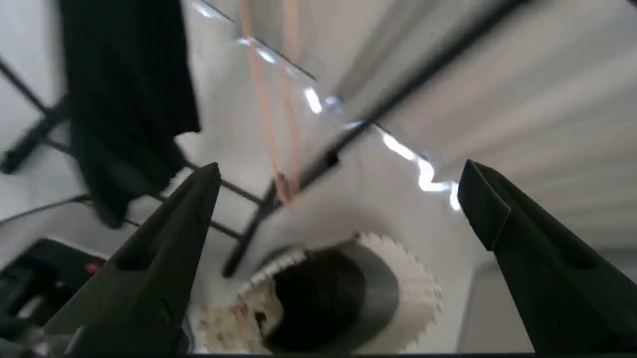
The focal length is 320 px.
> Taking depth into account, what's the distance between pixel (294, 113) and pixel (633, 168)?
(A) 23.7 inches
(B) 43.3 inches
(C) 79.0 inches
B
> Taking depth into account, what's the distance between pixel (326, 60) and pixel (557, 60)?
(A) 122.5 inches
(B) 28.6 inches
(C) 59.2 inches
B
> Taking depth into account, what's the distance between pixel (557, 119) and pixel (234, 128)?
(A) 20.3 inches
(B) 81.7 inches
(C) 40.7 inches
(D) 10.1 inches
C
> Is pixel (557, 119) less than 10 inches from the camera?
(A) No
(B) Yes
A
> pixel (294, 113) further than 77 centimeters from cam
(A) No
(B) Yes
B
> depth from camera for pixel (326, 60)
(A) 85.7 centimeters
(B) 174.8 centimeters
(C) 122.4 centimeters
C
